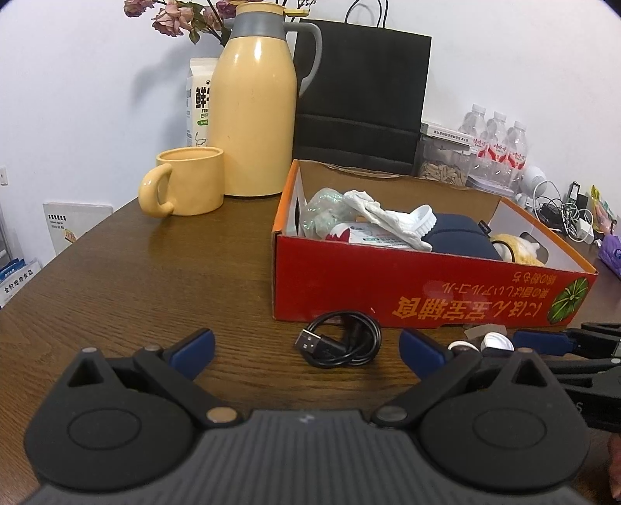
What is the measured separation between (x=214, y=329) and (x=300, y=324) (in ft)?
0.209

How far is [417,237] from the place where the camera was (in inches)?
9.19

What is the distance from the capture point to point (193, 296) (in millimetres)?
227

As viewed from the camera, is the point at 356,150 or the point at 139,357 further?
the point at 356,150

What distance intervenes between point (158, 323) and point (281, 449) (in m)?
0.183

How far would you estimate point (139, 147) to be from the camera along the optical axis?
664 millimetres

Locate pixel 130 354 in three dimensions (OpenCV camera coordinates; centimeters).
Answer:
(-12.2, 6.6, 16.6)

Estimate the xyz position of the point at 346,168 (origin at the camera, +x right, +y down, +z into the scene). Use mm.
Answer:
(52, -121, 376)

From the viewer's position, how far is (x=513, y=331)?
0.216m

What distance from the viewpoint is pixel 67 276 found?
222mm

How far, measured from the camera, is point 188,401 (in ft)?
0.206

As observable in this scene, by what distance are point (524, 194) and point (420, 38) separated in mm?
469

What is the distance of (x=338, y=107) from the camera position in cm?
49.5

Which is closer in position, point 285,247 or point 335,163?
point 285,247

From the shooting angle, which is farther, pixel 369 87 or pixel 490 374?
pixel 369 87

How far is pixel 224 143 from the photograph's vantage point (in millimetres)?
389

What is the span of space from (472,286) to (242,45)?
42.0 cm

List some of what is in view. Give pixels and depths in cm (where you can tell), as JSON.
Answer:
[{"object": "white milk carton", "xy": [200, 101], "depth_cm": 43.4}, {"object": "blue-and-white packet", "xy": [16, 278]}]
